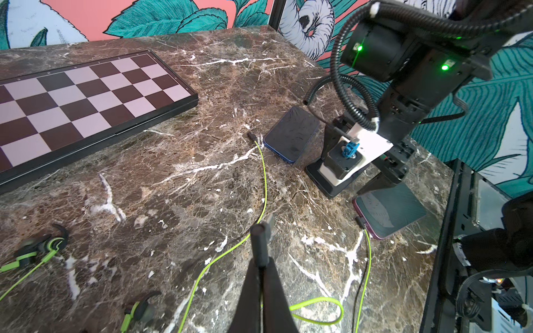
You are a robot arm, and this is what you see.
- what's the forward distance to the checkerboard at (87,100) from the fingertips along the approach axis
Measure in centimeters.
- 20.8 cm
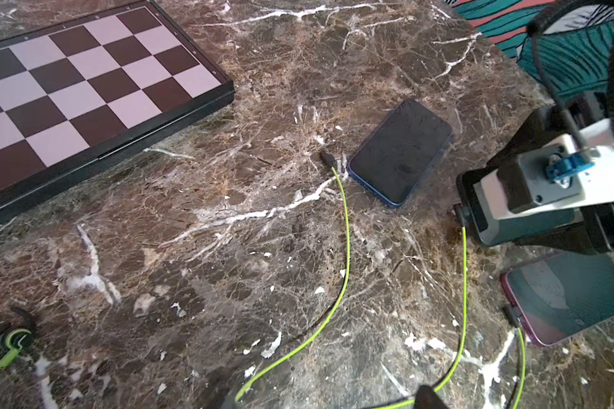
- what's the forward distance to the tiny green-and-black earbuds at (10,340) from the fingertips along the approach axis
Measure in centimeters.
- 8.1 cm
